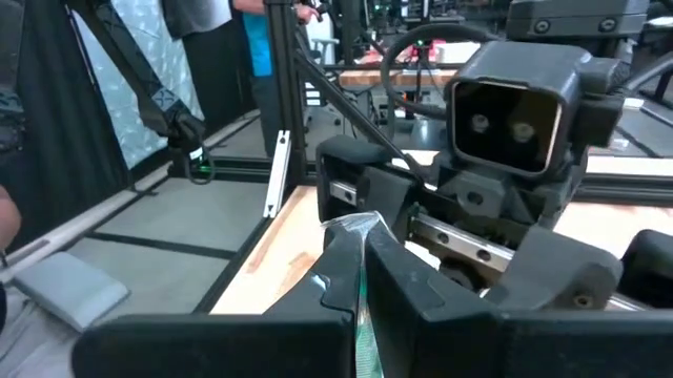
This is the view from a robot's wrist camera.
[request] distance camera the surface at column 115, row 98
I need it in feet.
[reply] 7.5
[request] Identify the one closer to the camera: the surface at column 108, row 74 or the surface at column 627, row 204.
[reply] surface at column 627, row 204
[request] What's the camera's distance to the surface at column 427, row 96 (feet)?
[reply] 4.8
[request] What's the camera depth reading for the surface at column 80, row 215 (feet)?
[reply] 7.3
